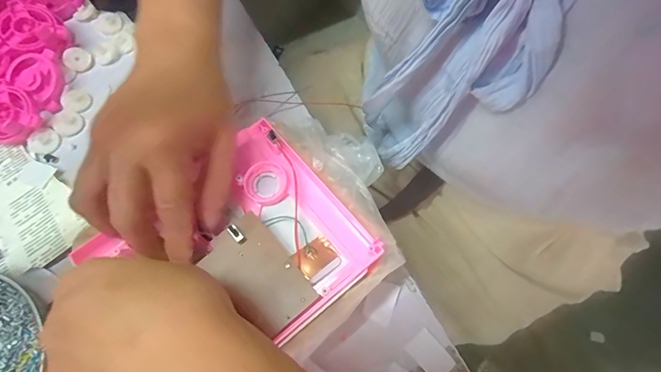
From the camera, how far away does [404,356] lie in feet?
0.912

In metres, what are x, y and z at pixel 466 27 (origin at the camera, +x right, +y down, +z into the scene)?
(0.077, -0.090, 0.233)

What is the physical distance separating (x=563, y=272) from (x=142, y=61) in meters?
0.369

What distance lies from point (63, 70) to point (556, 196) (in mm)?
404

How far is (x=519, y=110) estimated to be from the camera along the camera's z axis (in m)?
0.220

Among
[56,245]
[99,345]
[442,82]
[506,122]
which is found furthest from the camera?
[56,245]

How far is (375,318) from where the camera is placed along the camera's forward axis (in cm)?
28.7

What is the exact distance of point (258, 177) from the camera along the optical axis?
11.53 inches

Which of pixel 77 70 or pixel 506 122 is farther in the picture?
pixel 77 70

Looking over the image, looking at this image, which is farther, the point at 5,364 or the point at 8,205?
the point at 8,205

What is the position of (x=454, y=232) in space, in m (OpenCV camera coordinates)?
(0.114, 0.043, 0.378)

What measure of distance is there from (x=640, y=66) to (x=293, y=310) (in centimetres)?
20.9

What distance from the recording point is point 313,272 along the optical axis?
0.264 meters

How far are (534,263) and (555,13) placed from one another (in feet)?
0.777

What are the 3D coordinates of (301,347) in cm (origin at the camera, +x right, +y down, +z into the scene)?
(-1.8, 9.9, 24.8)

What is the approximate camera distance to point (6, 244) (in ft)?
0.975

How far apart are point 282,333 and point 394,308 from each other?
0.291ft

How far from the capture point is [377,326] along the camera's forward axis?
28.5 cm

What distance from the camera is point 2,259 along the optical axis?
0.957 ft

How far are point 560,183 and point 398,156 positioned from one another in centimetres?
11.8

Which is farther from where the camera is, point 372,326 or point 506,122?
point 372,326

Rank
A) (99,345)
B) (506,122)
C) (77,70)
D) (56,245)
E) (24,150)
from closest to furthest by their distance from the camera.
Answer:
(99,345) → (506,122) → (56,245) → (24,150) → (77,70)

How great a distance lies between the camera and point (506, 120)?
231 millimetres
